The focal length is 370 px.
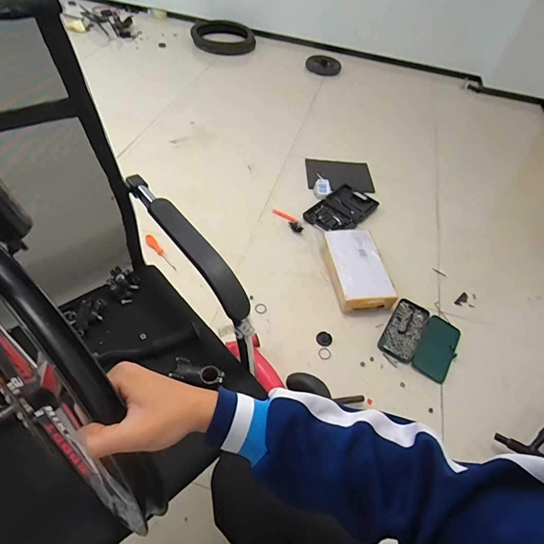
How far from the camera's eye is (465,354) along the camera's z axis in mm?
1269

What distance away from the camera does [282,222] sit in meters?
1.61

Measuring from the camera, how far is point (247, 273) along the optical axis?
1.42 m

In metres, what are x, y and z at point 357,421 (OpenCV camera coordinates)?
(0.086, 0.151, 0.368)

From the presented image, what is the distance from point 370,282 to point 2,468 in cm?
116.5

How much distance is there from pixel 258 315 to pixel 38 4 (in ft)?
3.29

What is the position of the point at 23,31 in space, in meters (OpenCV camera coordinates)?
(-0.361, -0.350, 0.533)

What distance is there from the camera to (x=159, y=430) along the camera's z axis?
31.0 cm

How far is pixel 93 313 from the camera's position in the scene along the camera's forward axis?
73.4 cm

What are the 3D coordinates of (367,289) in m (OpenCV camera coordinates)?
(0.358, 0.066, 1.367)

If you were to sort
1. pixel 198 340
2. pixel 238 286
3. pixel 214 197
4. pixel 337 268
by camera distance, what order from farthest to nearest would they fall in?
pixel 214 197, pixel 337 268, pixel 198 340, pixel 238 286

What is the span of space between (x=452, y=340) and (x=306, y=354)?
21.24 inches

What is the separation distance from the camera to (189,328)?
2.321ft

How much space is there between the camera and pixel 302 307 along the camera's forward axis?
1.37m

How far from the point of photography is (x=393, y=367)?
1231 mm

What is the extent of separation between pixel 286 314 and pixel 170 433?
103.5 cm

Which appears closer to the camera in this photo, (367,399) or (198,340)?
(198,340)

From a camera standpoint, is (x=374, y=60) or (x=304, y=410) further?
(x=374, y=60)

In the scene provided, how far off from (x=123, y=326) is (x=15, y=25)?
518 mm

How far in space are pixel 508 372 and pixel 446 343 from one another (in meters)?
0.22

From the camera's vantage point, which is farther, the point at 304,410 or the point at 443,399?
the point at 443,399

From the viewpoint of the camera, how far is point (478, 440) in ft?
3.65

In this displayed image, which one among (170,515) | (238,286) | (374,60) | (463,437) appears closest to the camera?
(238,286)
